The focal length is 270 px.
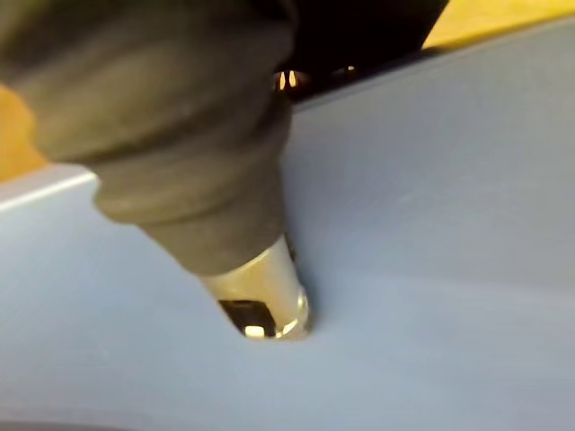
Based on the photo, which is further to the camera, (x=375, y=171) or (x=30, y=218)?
(x=30, y=218)

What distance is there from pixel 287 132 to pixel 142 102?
50mm

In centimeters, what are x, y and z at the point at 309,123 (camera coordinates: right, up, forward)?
(1.2, 4.2, 11.2)

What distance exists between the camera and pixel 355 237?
0.131m

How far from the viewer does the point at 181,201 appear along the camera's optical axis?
0.104 m

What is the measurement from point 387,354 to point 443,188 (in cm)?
11.1

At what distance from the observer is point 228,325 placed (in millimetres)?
209

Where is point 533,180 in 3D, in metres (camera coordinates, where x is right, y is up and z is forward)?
(0.105, 0.019, 0.112)

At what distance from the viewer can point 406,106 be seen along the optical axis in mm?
105

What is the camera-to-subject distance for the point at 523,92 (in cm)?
9.9

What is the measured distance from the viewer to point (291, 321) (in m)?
0.124

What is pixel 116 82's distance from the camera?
83 mm

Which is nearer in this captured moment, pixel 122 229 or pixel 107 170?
pixel 107 170

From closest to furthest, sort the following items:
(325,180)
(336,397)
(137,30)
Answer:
(137,30)
(325,180)
(336,397)

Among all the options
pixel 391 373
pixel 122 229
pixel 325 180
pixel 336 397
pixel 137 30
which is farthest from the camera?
pixel 336 397

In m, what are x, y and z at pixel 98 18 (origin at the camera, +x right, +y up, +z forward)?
(-0.050, 0.057, 0.075)

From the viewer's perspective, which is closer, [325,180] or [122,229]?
[325,180]

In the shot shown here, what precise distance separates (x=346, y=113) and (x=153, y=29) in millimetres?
70

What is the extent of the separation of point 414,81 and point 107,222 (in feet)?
0.519

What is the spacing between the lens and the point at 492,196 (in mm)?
106

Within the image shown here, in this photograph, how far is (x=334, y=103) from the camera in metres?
0.107

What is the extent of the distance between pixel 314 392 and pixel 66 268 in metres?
0.187

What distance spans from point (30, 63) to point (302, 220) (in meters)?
0.109
